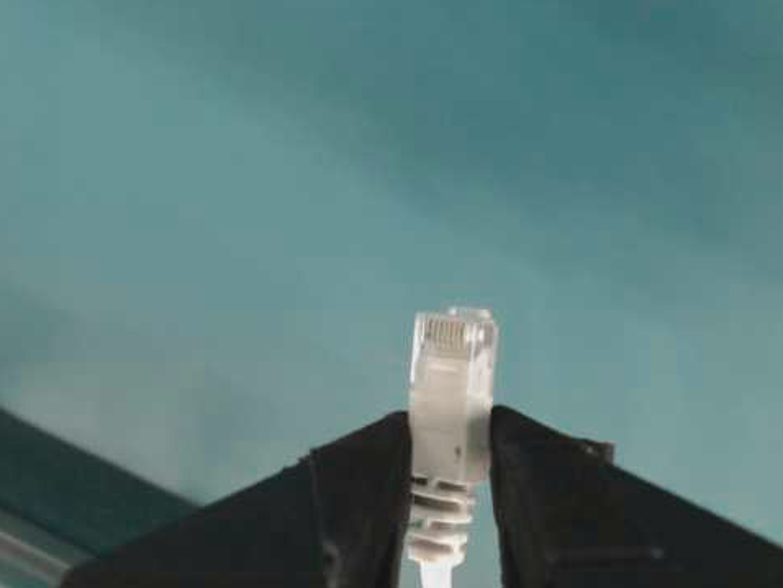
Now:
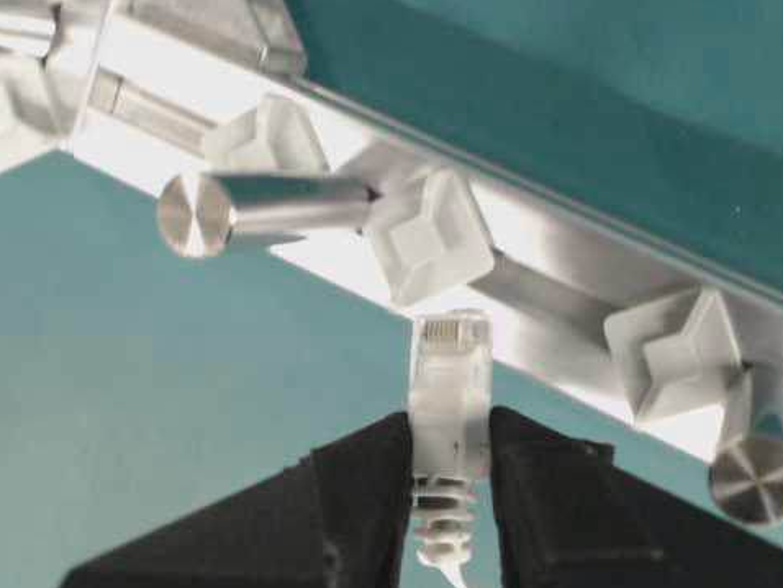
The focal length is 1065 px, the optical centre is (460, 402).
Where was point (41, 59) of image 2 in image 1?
out of view
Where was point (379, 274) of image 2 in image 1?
out of view
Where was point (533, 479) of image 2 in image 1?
on the gripper
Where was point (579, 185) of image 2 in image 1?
out of view
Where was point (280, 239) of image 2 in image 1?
out of view
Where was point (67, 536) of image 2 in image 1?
out of view
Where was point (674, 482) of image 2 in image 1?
out of view
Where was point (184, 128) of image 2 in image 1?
out of view
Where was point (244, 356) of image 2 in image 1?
out of view
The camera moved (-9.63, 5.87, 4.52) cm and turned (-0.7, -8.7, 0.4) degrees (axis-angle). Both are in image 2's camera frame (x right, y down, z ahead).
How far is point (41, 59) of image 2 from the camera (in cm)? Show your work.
Match in image 1: out of view, so can't triangulate
Depth by eye ≈ 20.5 cm
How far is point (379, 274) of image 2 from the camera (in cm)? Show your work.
Match in image 1: out of view, so can't triangulate
Depth by eye ≈ 19.1 cm
